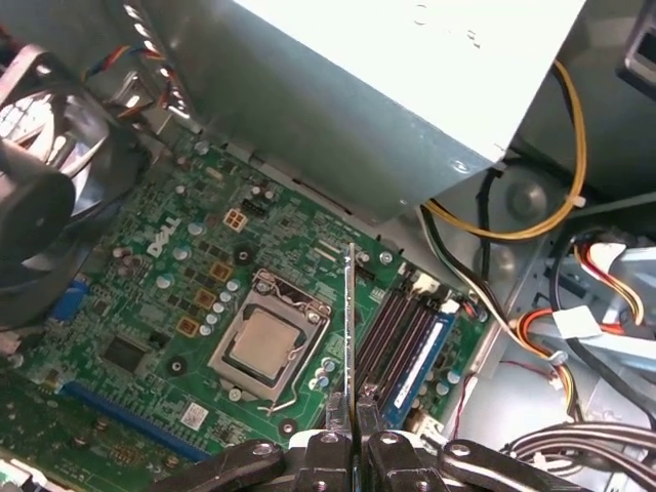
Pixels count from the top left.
Of point [476, 112] and point [185, 24], the one farther from the camera is point [185, 24].
From the lens, point [614, 341] is about 0.181 m away.
Taking depth into account, point [630, 269] and point [520, 173] are 0.098 m apart.
From where the picture was taken, point [630, 269] is about 0.215 m away.
The depth of point [306, 306] is 0.244 m.
Between point [35, 347] and point [520, 173], the one that lies farther from the camera is point [520, 173].
